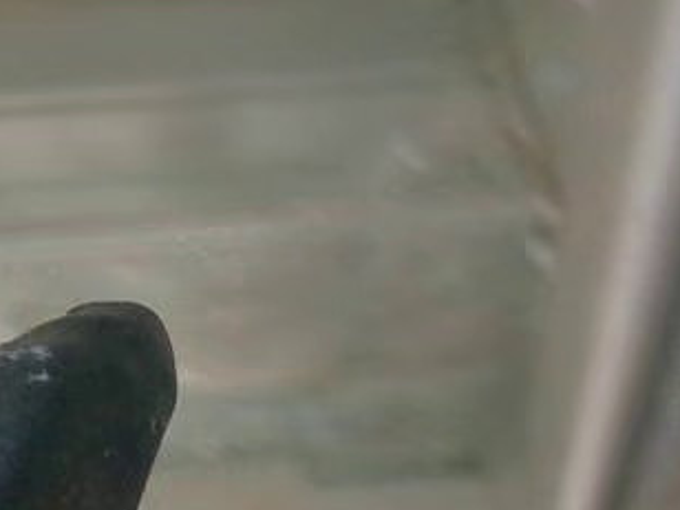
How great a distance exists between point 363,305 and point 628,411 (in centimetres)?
14.7

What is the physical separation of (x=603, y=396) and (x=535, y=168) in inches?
4.24

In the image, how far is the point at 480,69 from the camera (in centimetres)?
47.8

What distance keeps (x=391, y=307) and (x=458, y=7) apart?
0.194 meters

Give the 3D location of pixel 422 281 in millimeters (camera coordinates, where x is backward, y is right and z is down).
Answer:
(-427, 39, 13)

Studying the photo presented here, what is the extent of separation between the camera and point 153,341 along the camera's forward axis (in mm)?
96

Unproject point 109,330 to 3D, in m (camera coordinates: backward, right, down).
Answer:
(-0.087, -0.022, 0.007)

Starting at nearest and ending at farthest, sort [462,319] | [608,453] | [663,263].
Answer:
1. [663,263]
2. [608,453]
3. [462,319]

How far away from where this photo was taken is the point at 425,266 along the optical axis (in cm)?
41.8

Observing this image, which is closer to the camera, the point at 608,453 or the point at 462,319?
the point at 608,453

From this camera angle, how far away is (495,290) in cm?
43.1

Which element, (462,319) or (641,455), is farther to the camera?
(462,319)

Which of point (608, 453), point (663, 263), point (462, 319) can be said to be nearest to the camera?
point (663, 263)

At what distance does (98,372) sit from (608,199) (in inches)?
10.40

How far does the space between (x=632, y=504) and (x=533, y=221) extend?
0.127m

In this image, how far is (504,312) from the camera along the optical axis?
444mm

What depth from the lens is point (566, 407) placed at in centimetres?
39.4

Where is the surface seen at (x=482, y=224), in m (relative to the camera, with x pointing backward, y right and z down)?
(-0.398, 0.063, -0.013)

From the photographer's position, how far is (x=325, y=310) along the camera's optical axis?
1.452ft

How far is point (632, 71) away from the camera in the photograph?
27.9 centimetres

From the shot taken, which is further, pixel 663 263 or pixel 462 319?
pixel 462 319

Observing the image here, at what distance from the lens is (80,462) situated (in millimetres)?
74
